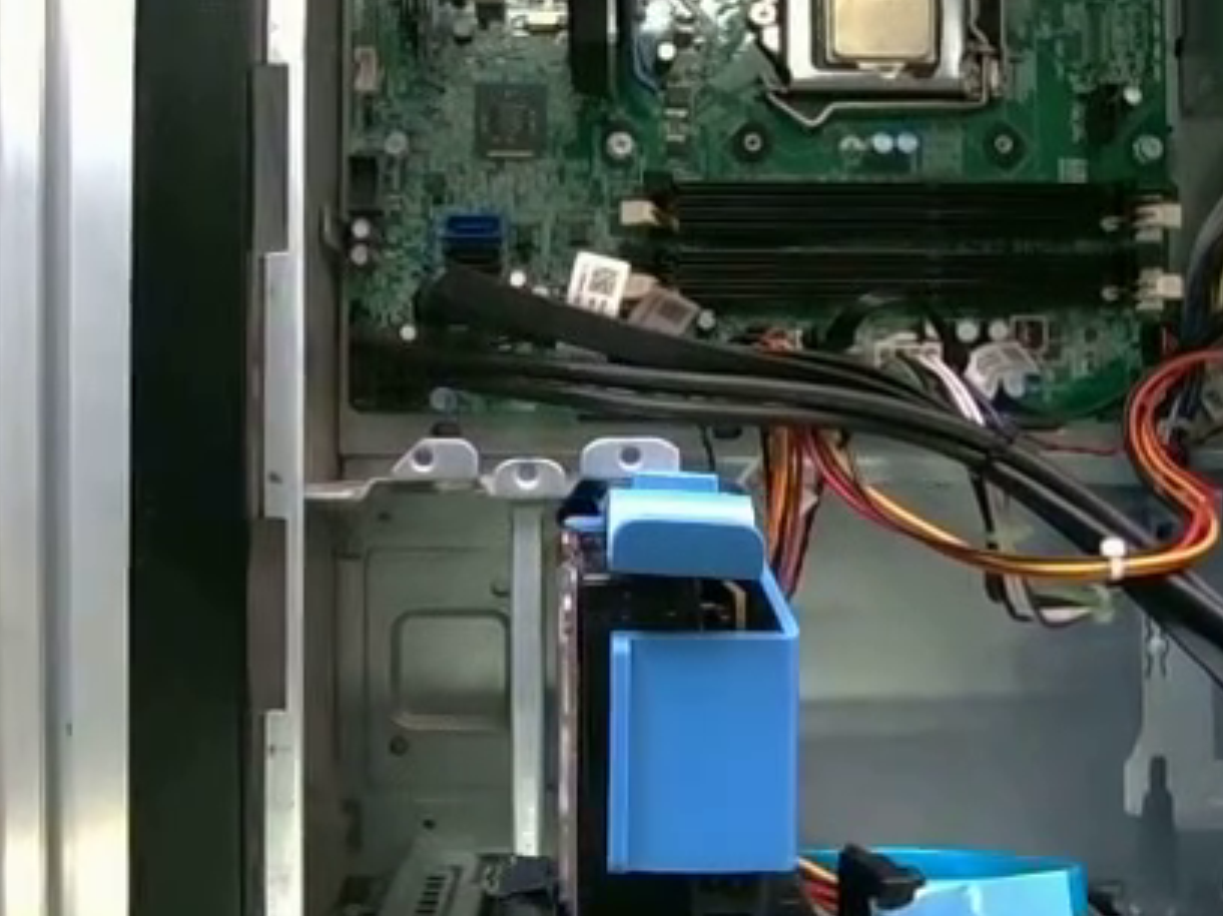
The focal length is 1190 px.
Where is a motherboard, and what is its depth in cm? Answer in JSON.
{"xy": [758, 4], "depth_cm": 35.0}
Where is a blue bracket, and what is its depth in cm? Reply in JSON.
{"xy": [981, 890], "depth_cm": 17.6}
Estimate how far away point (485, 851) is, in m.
0.36
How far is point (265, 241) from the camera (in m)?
0.20
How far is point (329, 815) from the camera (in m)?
0.34
